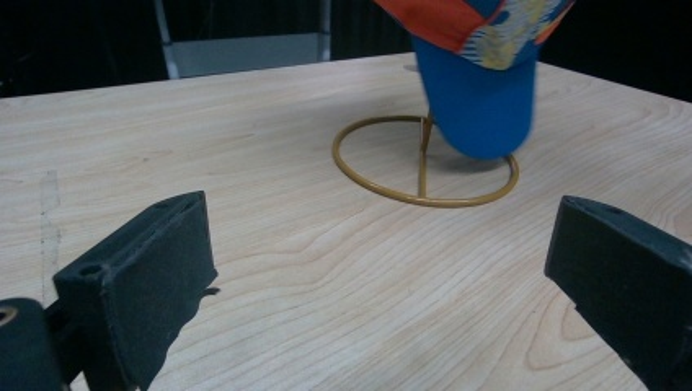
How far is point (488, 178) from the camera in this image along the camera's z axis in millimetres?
288

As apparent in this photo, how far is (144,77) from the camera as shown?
1.510 metres

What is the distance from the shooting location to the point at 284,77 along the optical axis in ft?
1.578

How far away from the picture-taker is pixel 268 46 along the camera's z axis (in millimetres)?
1736

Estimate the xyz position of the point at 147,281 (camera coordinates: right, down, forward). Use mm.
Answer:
(-37, 16, 65)

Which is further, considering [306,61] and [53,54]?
[306,61]

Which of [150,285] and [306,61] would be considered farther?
[306,61]

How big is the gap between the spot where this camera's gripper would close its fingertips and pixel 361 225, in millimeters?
118

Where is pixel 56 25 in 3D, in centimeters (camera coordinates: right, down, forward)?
(-107.8, -63.7, 130.9)

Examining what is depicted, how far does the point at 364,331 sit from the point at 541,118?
14.25 inches

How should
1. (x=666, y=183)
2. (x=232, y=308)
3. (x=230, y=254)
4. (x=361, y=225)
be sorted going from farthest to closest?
(x=666, y=183)
(x=361, y=225)
(x=230, y=254)
(x=232, y=308)

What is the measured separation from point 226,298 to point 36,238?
0.416 ft

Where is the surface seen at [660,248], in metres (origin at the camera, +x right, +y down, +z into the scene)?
(0.058, 0.010, 0.065)

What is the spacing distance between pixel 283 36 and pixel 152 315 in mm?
1883

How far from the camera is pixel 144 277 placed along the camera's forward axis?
64 mm

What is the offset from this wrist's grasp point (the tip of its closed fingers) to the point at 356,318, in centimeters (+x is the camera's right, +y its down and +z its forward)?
(-0.5, 5.2, 5.9)

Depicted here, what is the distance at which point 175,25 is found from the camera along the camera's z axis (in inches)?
59.27

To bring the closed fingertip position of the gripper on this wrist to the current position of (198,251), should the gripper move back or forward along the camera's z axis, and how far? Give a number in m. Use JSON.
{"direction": "back", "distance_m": 0.030}

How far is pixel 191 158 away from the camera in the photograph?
29.1 centimetres

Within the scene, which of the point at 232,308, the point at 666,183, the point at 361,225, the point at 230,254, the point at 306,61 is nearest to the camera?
the point at 232,308

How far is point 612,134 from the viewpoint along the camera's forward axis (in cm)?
38.2

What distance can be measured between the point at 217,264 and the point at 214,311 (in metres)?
0.032

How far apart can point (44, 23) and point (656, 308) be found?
185.2 centimetres

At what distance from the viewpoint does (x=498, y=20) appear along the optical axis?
221mm

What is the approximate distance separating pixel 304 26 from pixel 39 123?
1.700m

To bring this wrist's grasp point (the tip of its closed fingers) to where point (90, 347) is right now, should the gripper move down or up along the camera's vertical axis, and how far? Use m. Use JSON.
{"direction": "down", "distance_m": 0.017}

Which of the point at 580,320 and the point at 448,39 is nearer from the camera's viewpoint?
the point at 580,320
